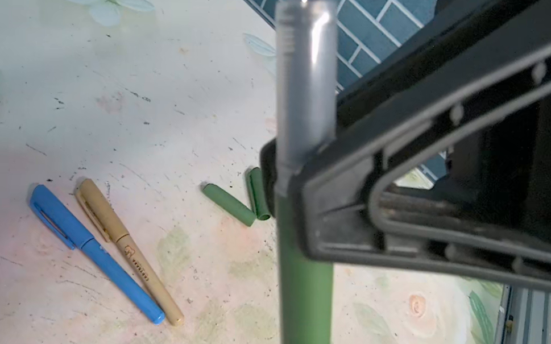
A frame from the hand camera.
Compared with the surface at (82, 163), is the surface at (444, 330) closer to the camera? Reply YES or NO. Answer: NO.
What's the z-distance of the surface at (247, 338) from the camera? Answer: 32.3 centimetres.
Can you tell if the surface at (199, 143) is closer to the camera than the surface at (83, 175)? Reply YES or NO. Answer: NO.
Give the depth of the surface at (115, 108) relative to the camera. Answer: 39.3 centimetres.
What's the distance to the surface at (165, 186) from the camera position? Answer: 36.9 centimetres.
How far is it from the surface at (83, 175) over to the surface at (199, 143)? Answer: 11.5 centimetres.
